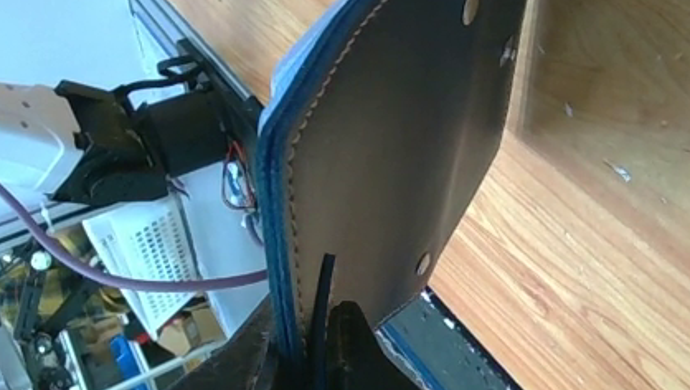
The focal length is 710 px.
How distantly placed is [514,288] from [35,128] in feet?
1.11

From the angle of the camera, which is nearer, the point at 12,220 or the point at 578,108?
the point at 578,108

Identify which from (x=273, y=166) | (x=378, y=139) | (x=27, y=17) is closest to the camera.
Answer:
(x=273, y=166)

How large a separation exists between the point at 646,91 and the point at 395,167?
0.09 metres

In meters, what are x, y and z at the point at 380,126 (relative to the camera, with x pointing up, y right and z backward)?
(0.012, 0.006, -0.128)

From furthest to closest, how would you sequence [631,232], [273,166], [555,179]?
1. [555,179]
2. [631,232]
3. [273,166]

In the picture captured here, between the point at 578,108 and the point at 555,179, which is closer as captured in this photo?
the point at 578,108

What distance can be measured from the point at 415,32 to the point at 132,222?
94.5cm

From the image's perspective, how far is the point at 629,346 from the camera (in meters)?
0.24

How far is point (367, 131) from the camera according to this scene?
0.12 meters

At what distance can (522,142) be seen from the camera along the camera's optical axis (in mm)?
253

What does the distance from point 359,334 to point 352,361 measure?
15 mm

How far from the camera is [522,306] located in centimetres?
29.2

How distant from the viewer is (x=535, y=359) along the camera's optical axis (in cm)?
29.7

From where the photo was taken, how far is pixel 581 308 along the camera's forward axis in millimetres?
256

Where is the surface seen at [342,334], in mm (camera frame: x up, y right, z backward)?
(-24, 0, -120)

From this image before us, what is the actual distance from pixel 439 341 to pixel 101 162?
0.28m

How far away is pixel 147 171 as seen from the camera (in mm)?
541

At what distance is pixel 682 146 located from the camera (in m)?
0.19

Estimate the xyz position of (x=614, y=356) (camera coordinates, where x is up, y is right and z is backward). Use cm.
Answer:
(-5.7, 9.6, -24.8)

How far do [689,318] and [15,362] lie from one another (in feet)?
3.11

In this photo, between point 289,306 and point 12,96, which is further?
point 12,96

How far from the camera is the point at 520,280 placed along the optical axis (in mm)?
286
